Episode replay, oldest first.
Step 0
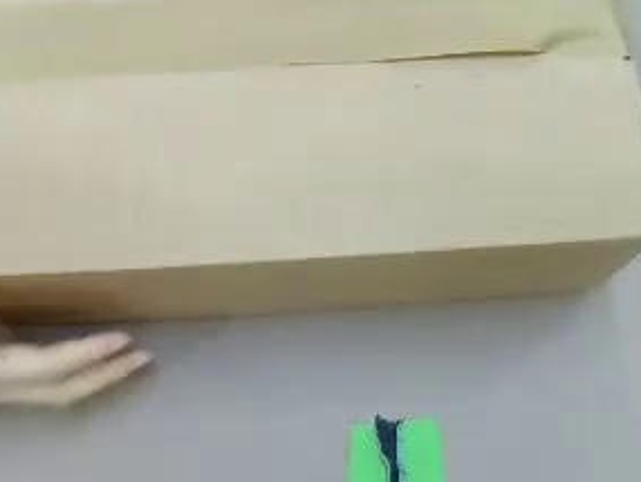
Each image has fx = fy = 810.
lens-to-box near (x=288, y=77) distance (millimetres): 384
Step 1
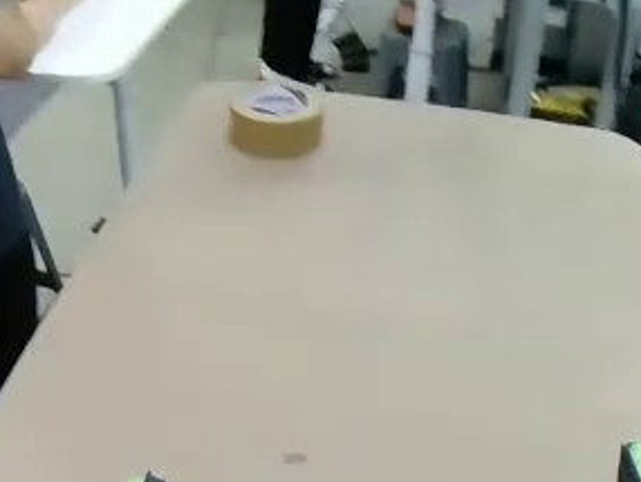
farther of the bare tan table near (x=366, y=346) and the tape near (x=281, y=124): tape
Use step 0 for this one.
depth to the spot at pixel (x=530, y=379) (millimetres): 445
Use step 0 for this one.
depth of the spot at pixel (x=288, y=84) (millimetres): 383
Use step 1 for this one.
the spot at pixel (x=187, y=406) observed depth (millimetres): 613
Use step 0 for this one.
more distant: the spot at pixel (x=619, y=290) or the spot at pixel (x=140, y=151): spot at pixel (x=619, y=290)
